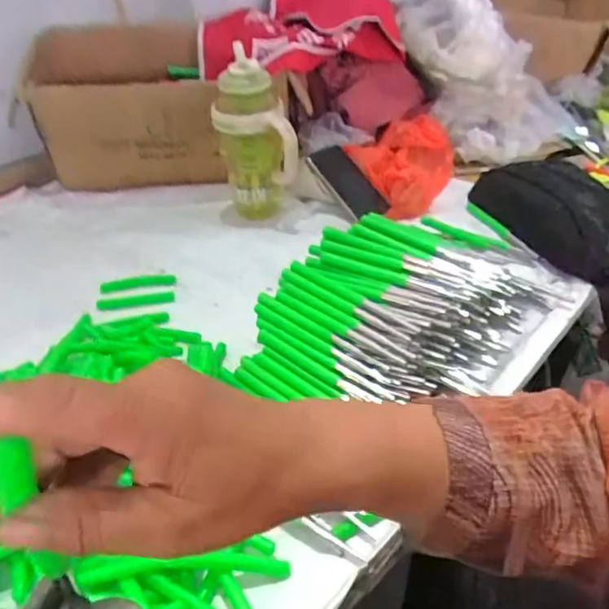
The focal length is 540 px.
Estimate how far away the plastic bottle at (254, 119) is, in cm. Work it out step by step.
Endpoints: (232, 44), (279, 209)
Actual span ≈ 26.3 cm
Span in pixels = √((279 - 232)² + (209 - 44)²) = 172 px
Distance from the camera = focal length × actual span / span in pixels = 540 × 26.3 / 172 = 82.6 cm
